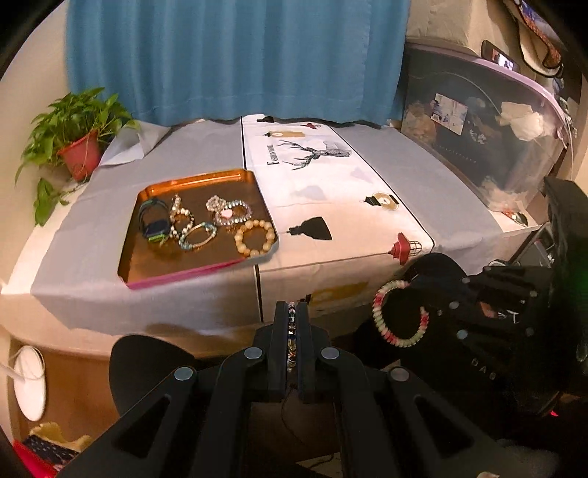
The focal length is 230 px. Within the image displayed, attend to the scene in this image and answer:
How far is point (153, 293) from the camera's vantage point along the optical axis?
0.911 ft

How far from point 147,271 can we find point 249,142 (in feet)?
1.553

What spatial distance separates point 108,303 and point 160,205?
0.603 ft

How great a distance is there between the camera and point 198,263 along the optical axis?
0.307m

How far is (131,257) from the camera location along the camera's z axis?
0.301 m

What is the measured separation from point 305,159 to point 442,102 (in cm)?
56.8

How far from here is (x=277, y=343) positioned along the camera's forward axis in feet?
0.273

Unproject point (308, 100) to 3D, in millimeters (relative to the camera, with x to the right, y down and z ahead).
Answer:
(56, -528, 680)

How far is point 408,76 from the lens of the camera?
2.127 ft

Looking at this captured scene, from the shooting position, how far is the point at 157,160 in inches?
20.71

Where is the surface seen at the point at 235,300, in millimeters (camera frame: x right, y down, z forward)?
(-88, 79, 336)

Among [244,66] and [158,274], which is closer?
[158,274]

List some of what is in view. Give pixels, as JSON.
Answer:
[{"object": "thin dark multicoloured bead bracelet", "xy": [290, 323]}]

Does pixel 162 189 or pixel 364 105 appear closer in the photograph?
pixel 162 189

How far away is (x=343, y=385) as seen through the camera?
5.8 cm

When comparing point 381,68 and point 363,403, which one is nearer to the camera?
point 363,403

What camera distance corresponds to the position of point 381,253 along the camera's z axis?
13.52 inches

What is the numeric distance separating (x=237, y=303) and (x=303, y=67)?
2.447ft
